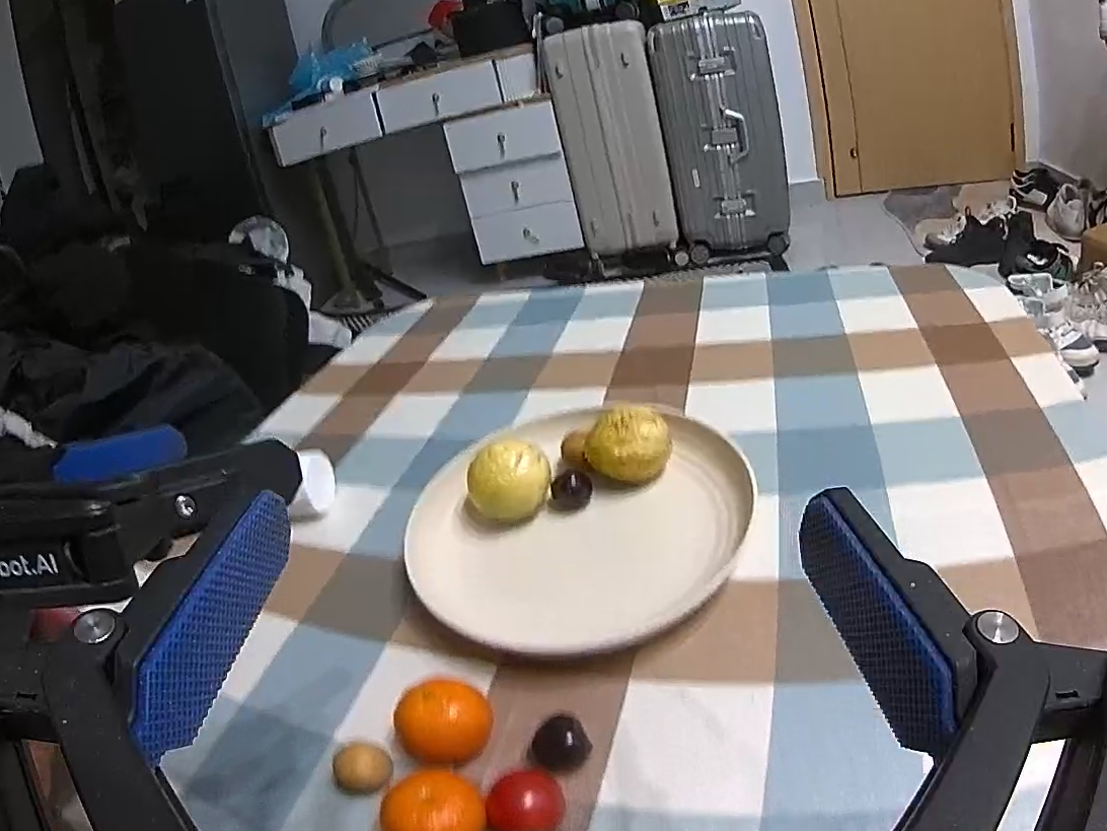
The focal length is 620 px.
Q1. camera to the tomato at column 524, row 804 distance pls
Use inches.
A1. 7.1 inches

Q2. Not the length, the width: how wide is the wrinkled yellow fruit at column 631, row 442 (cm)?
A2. 5.1 centimetres

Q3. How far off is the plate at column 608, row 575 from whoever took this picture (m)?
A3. 0.311 metres

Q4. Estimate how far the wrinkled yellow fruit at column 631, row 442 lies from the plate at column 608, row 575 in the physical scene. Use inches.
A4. 3.1 inches

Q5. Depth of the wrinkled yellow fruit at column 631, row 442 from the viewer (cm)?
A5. 35.5 centimetres

